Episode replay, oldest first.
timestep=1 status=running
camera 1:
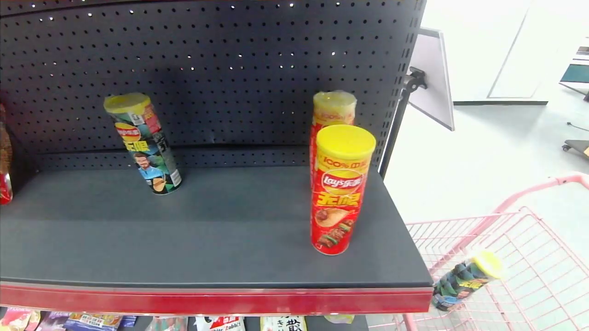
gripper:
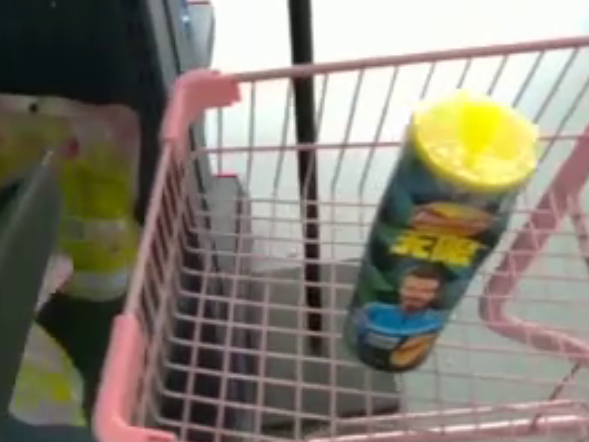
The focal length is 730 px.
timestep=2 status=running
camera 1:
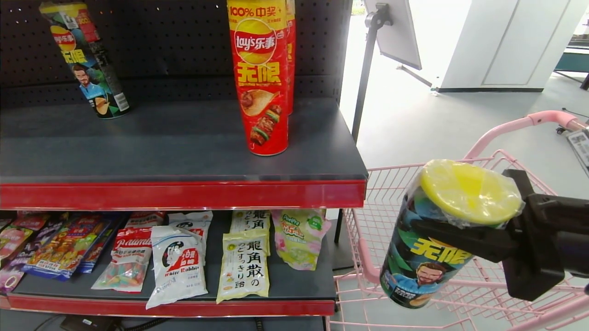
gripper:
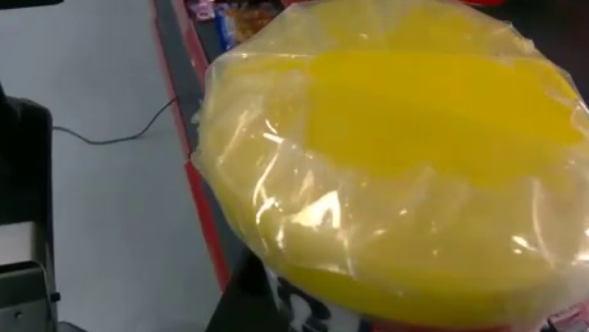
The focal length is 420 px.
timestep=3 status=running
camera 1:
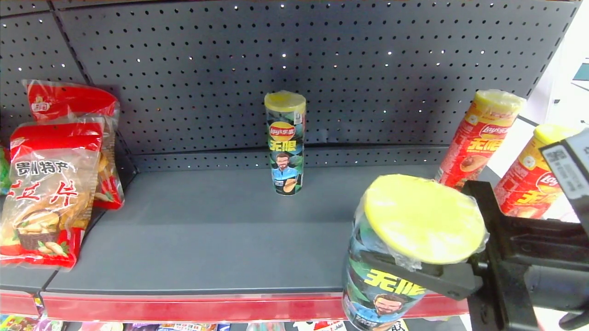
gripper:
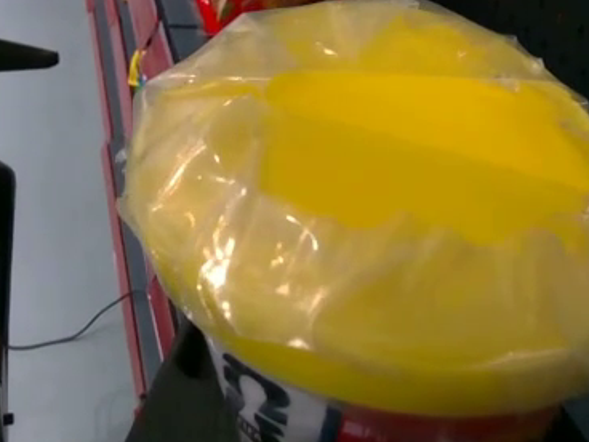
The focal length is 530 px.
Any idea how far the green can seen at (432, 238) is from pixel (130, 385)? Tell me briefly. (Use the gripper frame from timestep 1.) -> Straight line: 0.184m.
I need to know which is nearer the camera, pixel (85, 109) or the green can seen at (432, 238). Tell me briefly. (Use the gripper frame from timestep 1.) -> The green can seen at (432, 238), it seems.
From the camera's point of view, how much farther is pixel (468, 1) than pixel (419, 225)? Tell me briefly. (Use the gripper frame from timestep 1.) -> I'd say 1.416m.
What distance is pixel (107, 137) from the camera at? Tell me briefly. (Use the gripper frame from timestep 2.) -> Roughly 1.328m.
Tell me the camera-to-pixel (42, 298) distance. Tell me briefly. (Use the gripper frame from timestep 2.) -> About 0.378m from the camera.
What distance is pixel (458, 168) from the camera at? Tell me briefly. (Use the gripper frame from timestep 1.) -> That's 0.359m.
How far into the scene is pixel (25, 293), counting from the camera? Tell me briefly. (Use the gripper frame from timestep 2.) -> Roughly 0.373m from the viewpoint.
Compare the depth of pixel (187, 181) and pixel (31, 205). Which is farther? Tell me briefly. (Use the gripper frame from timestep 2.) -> That would be pixel (187, 181).
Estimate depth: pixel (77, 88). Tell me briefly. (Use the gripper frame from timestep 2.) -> Maybe 1.481m.
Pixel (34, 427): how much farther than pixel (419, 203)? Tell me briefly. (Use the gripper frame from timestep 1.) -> 0.170m, approximately.
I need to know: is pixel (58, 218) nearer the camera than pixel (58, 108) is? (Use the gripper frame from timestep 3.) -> yes
